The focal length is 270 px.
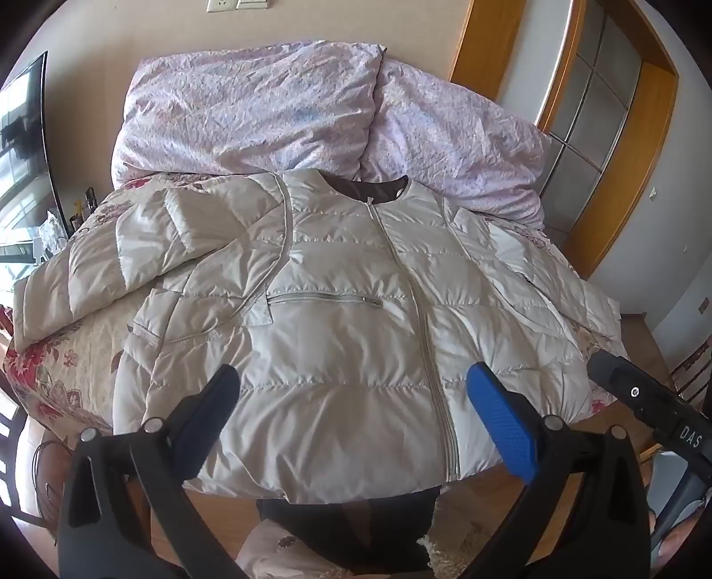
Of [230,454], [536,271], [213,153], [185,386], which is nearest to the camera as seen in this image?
[230,454]

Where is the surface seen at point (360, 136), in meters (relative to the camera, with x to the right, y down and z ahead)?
(0.012, -0.339, 0.536)

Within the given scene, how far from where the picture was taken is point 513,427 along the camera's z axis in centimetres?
7.0

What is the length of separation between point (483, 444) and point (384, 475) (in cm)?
10.3

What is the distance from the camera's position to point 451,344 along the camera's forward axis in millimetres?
276

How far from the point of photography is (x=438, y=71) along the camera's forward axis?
0.544m

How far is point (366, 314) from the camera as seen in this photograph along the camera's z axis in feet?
0.882

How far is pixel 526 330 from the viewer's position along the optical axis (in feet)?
1.075

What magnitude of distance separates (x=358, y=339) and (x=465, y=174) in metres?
0.536

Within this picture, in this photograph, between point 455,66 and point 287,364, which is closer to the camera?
point 287,364

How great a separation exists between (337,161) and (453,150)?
10.68 inches

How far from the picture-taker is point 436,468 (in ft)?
0.626

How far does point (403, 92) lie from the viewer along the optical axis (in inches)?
19.56

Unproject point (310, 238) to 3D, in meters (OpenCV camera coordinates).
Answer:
(-0.059, -0.069, 0.356)

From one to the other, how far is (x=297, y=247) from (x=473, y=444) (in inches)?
11.52

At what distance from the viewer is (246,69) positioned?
418 millimetres

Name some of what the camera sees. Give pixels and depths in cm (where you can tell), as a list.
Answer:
- cream quilted puffer jacket (338, 338): 23.7 cm
- crumpled lilac duvet (311, 111): 48.1 cm
- television (22, 169)
- floral bedspread (58, 356)

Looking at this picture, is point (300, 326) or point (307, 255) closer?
point (300, 326)
